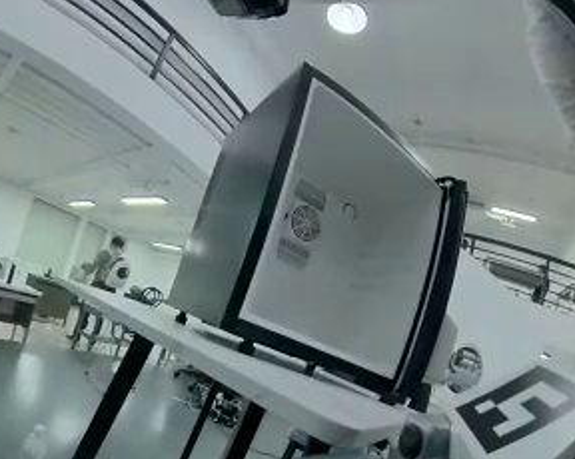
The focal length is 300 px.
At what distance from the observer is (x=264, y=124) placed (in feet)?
1.922

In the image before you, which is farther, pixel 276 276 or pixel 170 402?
pixel 170 402

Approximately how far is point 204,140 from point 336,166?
3193 millimetres

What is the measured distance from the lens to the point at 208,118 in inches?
154.87

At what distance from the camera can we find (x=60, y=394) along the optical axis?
126.7 centimetres

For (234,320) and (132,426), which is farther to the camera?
(132,426)

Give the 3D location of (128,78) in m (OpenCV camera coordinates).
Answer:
(-1.323, -1.516, 2.620)

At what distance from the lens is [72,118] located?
308.9cm

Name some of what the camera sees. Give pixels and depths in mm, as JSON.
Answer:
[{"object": "white table", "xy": [272, 394], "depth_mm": 200}, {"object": "fridge", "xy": [332, 244], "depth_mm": 794}]

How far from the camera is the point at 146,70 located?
9.894 ft

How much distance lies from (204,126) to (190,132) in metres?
0.481

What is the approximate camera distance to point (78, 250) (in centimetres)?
563.6

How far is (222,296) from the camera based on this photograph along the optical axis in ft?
1.383

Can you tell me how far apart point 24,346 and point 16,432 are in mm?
1480

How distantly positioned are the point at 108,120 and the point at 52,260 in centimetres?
412.7

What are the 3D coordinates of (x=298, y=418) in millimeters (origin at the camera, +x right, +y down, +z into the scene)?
(16, 123, 186)

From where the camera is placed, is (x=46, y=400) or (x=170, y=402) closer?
(x=46, y=400)

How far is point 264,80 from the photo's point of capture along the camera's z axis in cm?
521.4
